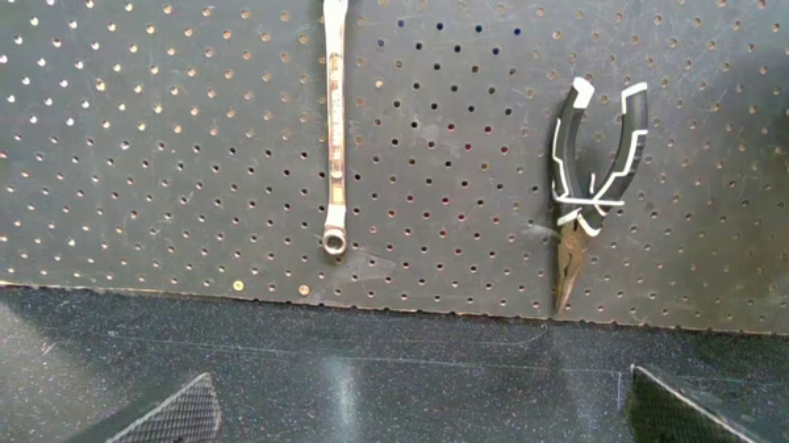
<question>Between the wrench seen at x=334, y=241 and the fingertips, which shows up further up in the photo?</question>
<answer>the wrench seen at x=334, y=241</answer>
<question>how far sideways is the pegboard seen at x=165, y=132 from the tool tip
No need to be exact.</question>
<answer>left: 8 inches</answer>
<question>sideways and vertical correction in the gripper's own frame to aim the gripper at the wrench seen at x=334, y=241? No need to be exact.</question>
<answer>left: 3 inches; down: 3 inches</answer>
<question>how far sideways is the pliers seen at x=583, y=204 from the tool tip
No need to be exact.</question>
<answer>right: 4 inches</answer>
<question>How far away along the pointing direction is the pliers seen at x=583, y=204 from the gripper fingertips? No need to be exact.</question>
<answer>8 inches</answer>
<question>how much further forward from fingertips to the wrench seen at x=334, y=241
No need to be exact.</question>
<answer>8 inches</answer>
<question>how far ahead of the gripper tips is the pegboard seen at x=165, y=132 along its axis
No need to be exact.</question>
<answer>9 inches</answer>
